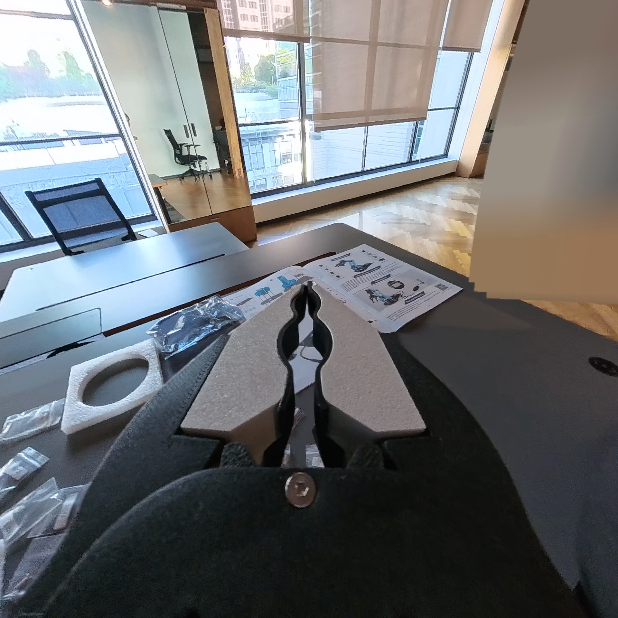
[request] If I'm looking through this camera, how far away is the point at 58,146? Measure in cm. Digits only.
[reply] 244.2
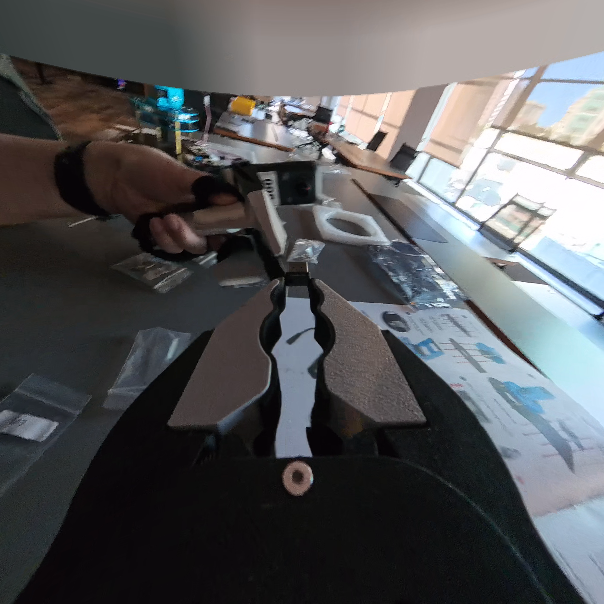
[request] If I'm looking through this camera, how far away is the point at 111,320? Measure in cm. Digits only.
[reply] 20.1
